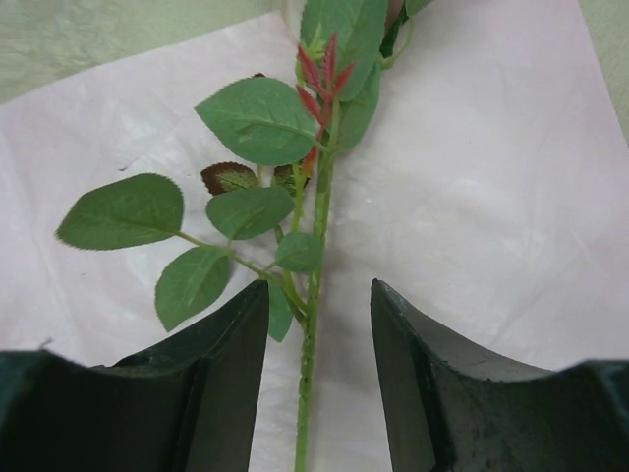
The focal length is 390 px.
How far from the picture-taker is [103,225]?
0.381ft

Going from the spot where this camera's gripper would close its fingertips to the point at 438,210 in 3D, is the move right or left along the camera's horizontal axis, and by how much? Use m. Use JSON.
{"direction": "right", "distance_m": 0.054}

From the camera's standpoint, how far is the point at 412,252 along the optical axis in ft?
0.573

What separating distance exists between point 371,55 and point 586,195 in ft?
0.370

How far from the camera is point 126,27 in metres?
0.181

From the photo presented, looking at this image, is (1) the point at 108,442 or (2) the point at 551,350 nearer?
(1) the point at 108,442

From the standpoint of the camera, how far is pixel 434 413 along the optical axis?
0.065m

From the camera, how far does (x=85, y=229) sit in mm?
114

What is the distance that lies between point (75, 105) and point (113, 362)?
0.124 m

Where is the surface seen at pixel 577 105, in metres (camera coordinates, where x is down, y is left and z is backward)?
(-0.060, -0.112, -0.168)

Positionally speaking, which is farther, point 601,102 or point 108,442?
point 601,102

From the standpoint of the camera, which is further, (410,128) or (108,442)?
(410,128)

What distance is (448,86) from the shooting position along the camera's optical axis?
0.171 m

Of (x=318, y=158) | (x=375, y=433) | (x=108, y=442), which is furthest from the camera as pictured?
(x=375, y=433)

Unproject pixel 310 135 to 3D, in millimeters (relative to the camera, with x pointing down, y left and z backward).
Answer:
(-39, 4, -140)

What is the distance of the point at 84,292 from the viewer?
185 millimetres

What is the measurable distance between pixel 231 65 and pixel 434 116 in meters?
0.096

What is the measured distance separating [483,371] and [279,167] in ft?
0.365

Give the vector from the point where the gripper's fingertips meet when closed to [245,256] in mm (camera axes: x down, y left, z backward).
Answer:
(-11, 34, -28)

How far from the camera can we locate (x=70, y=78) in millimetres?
183

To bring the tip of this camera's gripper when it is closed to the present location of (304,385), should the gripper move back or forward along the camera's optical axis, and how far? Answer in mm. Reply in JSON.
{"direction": "forward", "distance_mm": 22}

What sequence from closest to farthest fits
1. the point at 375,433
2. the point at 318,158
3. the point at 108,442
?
the point at 108,442 < the point at 318,158 < the point at 375,433

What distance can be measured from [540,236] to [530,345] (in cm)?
4.9

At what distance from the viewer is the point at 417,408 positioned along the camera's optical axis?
3.05 inches

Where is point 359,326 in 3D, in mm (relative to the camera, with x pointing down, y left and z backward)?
(39, -17, -177)

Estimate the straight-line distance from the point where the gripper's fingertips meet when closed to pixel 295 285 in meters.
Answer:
0.026

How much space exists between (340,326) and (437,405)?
11.5cm
